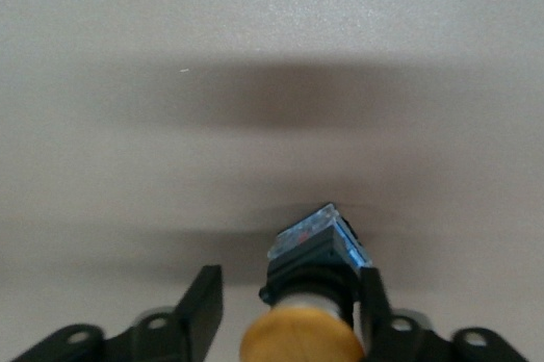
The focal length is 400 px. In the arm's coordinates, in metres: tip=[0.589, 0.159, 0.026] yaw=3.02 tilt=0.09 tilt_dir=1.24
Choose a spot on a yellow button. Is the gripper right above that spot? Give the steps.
Yellow button: pixel (302, 350)
Where the gripper would land: (293, 289)
Error right in the image ≈ 0.006 m
Error up in the image ≈ 0.011 m (measured parallel to the ground, though from here the point appears below the landing spot)
Image right, in the arm's axes = (cos(yaw), sin(yaw)) = (cos(3.02), sin(3.02)) = (-0.993, 0.121)
Image up, in the arm's axes = (-sin(yaw), cos(yaw)) = (-0.121, -0.993)
Move = error right · image right + error up · image up = 0.006 · (-0.993, 0.121) + 0.011 · (-0.121, -0.993) = (-0.007, -0.010) m
Goal = tip + move = (0.589, 0.159) + (-0.007, -0.010) = (0.582, 0.149) m
Distance to move = √((-0.007)² + (-0.010)²) = 0.012 m
Lined up (within 0.02 m)? 0.012 < 0.02, so yes
